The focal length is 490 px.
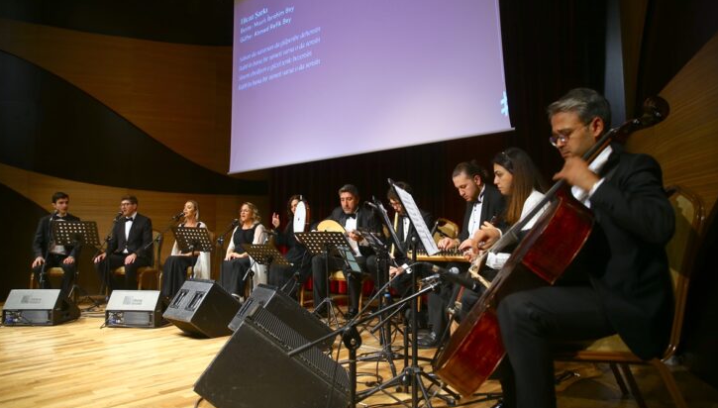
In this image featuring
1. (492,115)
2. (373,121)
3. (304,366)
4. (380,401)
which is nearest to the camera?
(304,366)

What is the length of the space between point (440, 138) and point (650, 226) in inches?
117

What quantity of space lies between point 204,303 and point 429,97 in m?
2.69

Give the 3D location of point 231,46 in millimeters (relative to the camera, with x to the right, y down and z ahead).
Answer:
(-2182, -2699, 8298)

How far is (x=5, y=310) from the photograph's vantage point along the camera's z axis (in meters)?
4.94

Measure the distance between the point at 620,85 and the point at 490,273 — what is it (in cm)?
188

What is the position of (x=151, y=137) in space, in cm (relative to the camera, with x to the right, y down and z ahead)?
(-330, -106, 771)

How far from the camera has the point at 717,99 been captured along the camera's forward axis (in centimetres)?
243

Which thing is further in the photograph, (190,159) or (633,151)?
(190,159)

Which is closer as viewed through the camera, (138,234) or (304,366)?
(304,366)

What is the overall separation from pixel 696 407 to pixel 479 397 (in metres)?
0.98

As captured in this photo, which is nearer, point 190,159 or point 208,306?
point 208,306

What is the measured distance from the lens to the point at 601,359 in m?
1.71

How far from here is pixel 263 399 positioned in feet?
6.62

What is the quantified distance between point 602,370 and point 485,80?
2376 millimetres

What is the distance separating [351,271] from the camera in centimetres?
465

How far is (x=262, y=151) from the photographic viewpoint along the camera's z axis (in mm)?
5932

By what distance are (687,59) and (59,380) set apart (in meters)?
4.19

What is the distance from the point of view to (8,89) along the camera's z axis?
22.8 feet

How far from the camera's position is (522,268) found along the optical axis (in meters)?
1.65

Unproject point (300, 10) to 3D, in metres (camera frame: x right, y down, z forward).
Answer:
(-0.66, -2.18, 5.46)

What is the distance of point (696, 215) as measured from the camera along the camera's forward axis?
5.92ft

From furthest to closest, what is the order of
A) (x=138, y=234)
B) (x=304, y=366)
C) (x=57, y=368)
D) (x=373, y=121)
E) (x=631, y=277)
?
(x=138, y=234), (x=373, y=121), (x=57, y=368), (x=304, y=366), (x=631, y=277)
